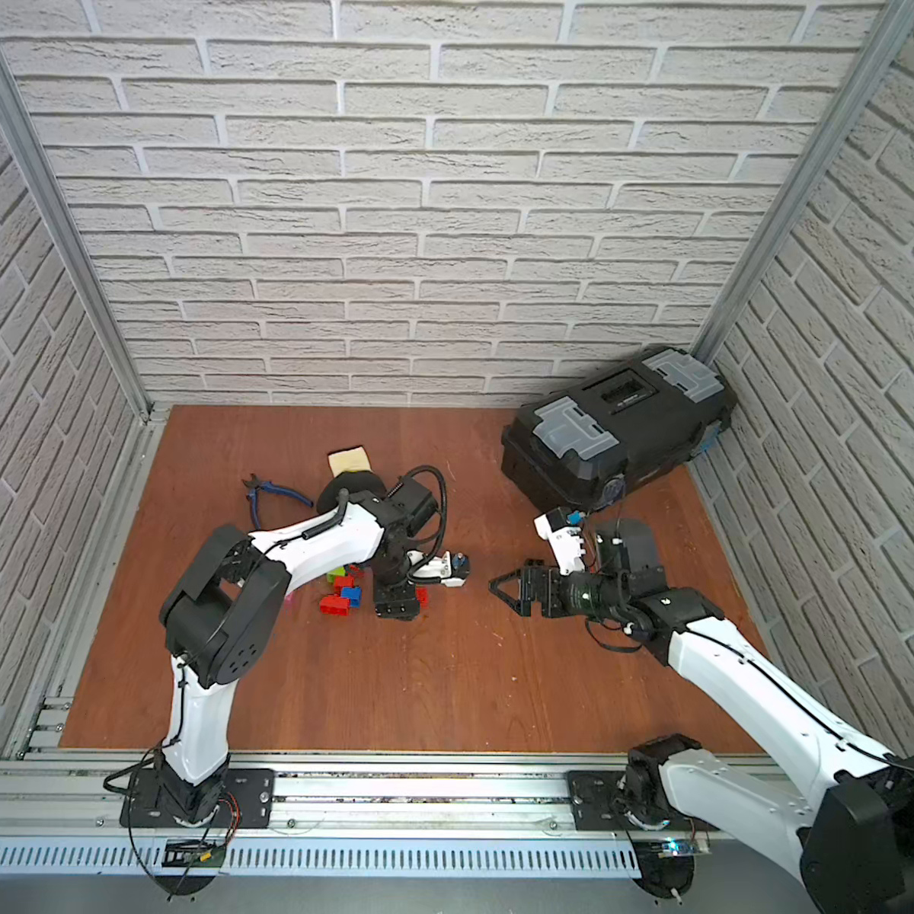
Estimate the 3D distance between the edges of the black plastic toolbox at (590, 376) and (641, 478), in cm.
21.2
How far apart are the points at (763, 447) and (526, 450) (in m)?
0.415
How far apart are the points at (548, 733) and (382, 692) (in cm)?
25.2
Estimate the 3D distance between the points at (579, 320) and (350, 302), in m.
0.459
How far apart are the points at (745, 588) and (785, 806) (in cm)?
59.4
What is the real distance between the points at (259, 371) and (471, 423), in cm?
47.5
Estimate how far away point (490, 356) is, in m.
1.175
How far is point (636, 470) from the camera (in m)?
0.951
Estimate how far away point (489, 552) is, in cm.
100.6
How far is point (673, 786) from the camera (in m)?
0.632
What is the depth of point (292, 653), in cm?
88.9
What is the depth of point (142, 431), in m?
1.232
